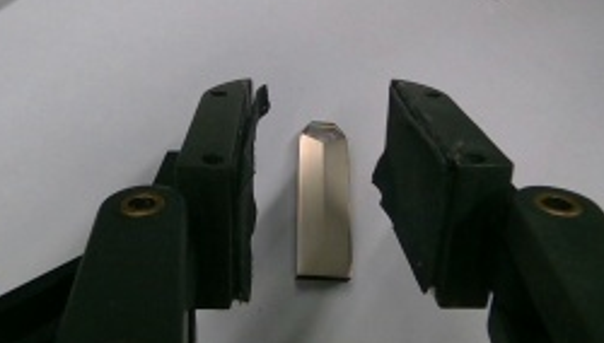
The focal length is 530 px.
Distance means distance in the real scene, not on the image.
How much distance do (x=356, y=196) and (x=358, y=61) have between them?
0.136ft

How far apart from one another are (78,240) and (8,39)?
0.060 meters

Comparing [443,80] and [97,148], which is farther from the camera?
[443,80]

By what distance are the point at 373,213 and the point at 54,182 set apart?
0.245 feet

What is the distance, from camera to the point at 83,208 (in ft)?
0.386

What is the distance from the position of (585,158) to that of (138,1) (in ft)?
0.431

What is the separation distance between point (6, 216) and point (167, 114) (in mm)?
43

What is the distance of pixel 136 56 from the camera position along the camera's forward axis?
0.137 meters

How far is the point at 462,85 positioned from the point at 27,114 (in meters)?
0.115

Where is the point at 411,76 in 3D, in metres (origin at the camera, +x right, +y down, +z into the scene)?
(0.031, -0.027, 0.147)

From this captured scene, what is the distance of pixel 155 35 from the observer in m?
0.140

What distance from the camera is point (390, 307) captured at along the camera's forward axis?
119mm

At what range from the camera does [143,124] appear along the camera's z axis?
12.9cm

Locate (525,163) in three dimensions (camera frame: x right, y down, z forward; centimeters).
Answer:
(5.9, -0.3, 14.0)

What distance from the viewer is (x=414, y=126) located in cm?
8.7

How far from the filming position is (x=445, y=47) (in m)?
0.154

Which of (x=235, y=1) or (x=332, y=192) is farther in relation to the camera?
(x=235, y=1)

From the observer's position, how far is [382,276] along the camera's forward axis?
12.2 cm

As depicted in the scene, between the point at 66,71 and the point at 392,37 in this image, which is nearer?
the point at 66,71

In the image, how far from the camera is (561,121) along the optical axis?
14.8cm

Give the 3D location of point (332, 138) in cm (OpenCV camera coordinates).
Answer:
(0.7, -0.8, 12.9)
